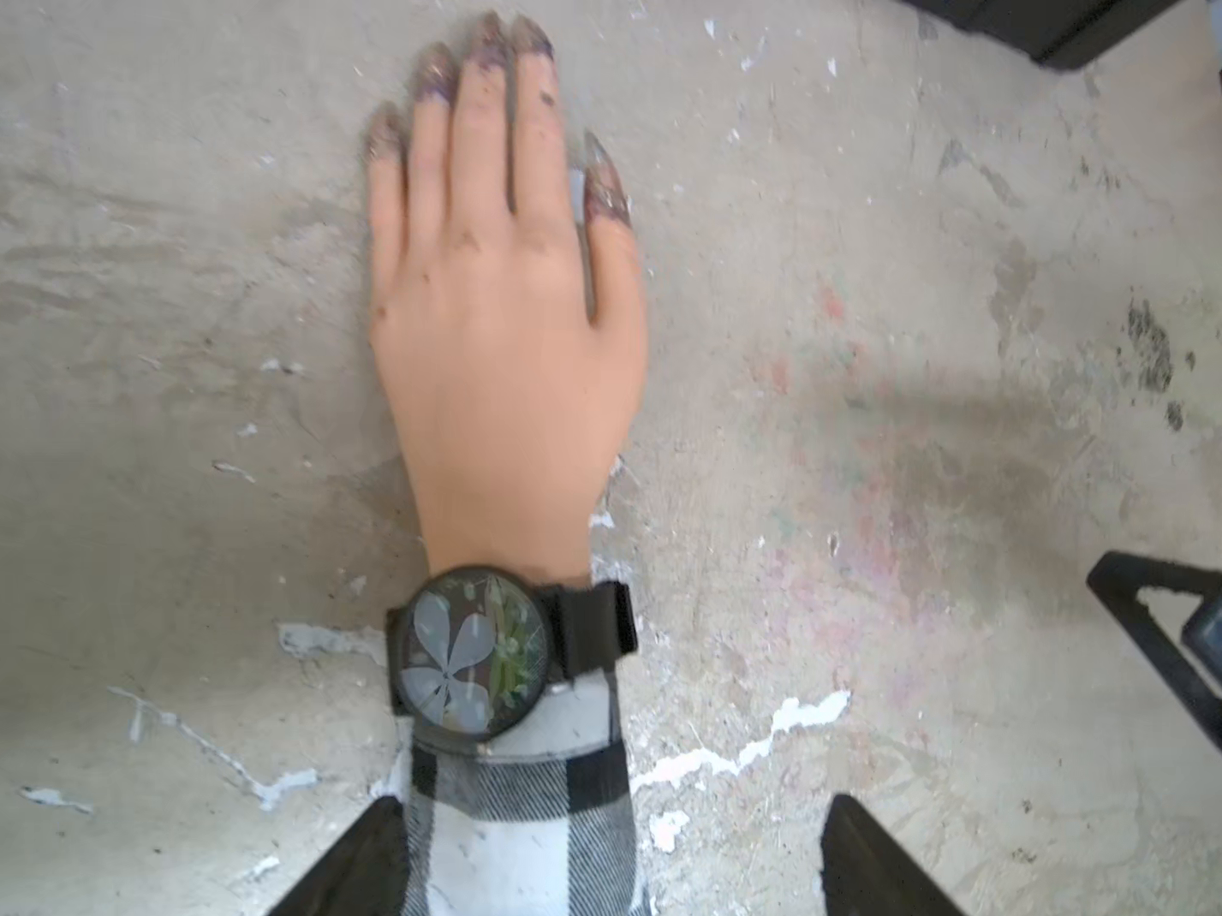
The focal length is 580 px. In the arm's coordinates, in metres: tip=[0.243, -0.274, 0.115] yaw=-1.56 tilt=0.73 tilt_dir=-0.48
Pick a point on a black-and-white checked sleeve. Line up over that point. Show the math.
Black-and-white checked sleeve: at (527, 852)
Spot straight below the gripper: (534, 752)
Offset right in the picture ~ -0.001 m
Offset up in the picture ~ -0.023 m
Picture right, in the arm's axes = (cos(yaw), sin(yaw)) = (cos(-1.56), sin(-1.56)) = (0.011, -1.000)
Picture up, in the arm's axes = (-sin(yaw), cos(yaw)) = (1.000, 0.011)
Move = offset right * picture right + offset up * picture up = -0.001 * (0.011, -1.000) + (-0.023) * (1.000, 0.011) = (-0.023, 0.001) m
Goal = tip + move = (0.243, -0.274) + (-0.023, 0.001) = (0.220, -0.273) m
Length of the move = sqrt((-0.023)**2 + 0.001**2) = 0.023 m
Lined up already (within 0.02 m)? 0.023 >= 0.02, so no
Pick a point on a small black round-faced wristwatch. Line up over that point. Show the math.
Small black round-faced wristwatch: at (472, 662)
Spot straight below the gripper: (534, 752)
Offset right in the picture ~ -0.017 m
Offset up in the picture ~ 0.022 m
Picture right, in the arm's axes = (cos(yaw), sin(yaw)) = (cos(-1.56), sin(-1.56)) = (0.011, -1.000)
Picture up, in the arm's axes = (-sin(yaw), cos(yaw)) = (1.000, 0.011)
Move = offset right * picture right + offset up * picture up = -0.017 * (0.011, -1.000) + 0.022 * (1.000, 0.011) = (0.022, 0.017) m
Goal = tip + move = (0.243, -0.274) + (0.022, 0.017) = (0.265, -0.257) m
Length of the move = sqrt(0.022**2 + 0.017**2) = 0.028 m
Lined up already (within 0.02 m)? 0.028 >= 0.02, so no
